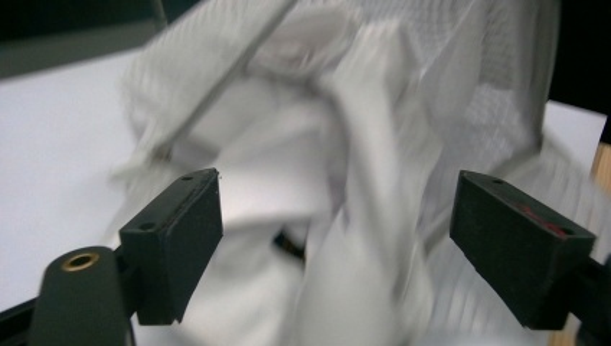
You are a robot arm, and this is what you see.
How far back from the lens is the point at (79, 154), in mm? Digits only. 227
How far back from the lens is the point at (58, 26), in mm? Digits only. 1245
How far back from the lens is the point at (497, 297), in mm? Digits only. 157
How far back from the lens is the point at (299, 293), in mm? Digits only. 148
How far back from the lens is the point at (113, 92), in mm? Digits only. 299
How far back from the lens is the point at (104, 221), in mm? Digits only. 180
